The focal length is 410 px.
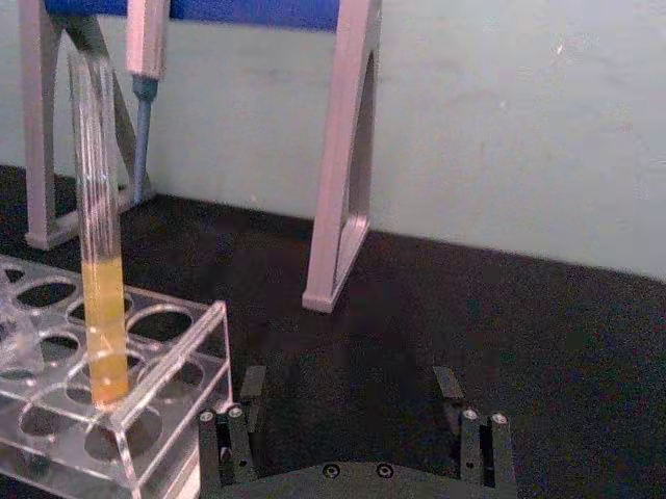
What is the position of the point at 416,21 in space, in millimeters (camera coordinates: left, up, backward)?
(-82, 216, -384)

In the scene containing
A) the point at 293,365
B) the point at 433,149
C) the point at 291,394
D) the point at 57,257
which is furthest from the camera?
the point at 433,149

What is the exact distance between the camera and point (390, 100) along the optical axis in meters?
0.421

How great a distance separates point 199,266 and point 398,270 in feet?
0.622

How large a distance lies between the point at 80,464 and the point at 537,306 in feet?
1.150

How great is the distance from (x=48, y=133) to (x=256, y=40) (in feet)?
0.725

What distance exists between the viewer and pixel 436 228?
1.533 feet

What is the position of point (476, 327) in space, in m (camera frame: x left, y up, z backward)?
(-0.117, -0.063, -0.330)

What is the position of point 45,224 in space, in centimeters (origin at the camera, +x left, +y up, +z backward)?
(27.0, 2.4, -38.5)

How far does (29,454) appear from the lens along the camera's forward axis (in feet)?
0.658

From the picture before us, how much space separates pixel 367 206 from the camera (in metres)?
0.441

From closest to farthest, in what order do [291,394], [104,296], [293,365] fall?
[104,296] < [291,394] < [293,365]

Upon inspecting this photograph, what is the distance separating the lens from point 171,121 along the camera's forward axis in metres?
0.493

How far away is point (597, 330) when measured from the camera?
0.338 metres

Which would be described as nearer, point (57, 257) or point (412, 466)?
point (412, 466)

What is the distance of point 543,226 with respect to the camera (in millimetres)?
438

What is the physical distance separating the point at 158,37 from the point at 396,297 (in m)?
0.280

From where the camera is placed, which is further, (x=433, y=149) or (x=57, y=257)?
(x=433, y=149)

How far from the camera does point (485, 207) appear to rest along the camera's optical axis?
444mm

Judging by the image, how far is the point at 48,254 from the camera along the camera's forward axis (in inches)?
15.12

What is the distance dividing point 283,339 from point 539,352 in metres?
0.193

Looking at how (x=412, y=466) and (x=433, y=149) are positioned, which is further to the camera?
(x=433, y=149)

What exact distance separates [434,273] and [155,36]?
312mm
